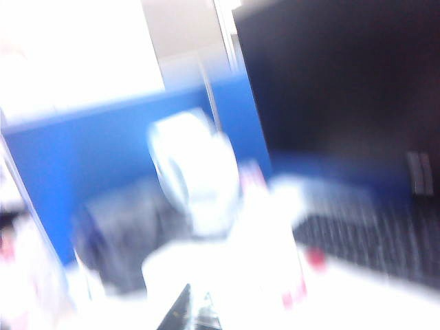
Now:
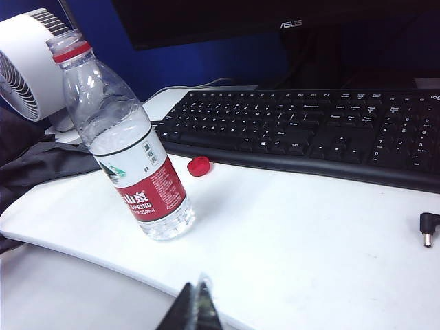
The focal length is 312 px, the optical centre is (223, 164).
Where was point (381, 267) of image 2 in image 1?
out of view
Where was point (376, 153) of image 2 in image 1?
out of view
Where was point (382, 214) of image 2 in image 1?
out of view
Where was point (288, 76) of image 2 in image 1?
[408, 212]
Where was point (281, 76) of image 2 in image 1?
[399, 205]
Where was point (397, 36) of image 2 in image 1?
out of view
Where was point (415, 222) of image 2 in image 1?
out of view
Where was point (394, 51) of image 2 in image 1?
out of view
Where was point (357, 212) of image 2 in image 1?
out of view
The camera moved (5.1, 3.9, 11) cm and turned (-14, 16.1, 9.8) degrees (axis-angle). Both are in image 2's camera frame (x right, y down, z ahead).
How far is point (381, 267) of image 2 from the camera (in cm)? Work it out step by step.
Match in image 1: out of view, so can't triangulate
Depth ≈ 26.5 cm
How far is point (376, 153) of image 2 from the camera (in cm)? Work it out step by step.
Match in image 1: out of view, so can't triangulate
Depth ≈ 34.2 cm
